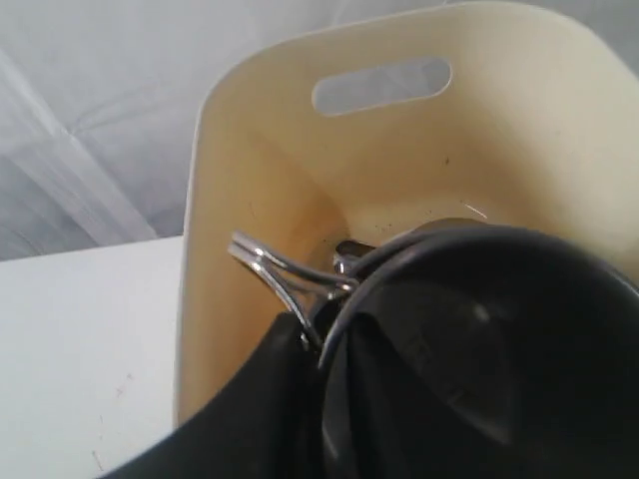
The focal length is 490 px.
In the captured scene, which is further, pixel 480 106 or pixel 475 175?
pixel 475 175

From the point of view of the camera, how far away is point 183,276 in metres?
0.165

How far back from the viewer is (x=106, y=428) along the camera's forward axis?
0.292m

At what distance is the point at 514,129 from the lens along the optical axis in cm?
27.2

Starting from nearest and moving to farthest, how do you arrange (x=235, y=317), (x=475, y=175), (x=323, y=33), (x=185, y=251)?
(x=185, y=251)
(x=235, y=317)
(x=323, y=33)
(x=475, y=175)

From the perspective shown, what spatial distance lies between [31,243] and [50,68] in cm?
22.9

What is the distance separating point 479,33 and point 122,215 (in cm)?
35.3

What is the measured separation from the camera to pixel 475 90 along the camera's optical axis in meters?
0.273

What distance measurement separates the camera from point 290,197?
313mm

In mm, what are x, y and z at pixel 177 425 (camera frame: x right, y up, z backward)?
(-39, -57, -136)

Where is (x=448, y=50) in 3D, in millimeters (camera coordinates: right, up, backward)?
(69, 88, -260)

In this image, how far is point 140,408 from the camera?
0.296 meters

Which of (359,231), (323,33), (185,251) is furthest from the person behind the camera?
(359,231)

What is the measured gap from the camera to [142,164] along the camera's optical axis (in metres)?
0.412

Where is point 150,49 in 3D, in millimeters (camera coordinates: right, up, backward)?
(-112, 112, -329)

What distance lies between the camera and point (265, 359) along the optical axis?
92mm

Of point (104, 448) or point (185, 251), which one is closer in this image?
point (185, 251)

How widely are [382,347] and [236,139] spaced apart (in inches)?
6.93

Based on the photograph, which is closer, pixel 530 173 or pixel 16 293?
pixel 530 173

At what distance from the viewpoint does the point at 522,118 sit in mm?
264

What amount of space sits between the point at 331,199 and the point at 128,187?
20.1 centimetres

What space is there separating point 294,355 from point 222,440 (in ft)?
0.098

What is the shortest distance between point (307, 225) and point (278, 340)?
23.7 centimetres
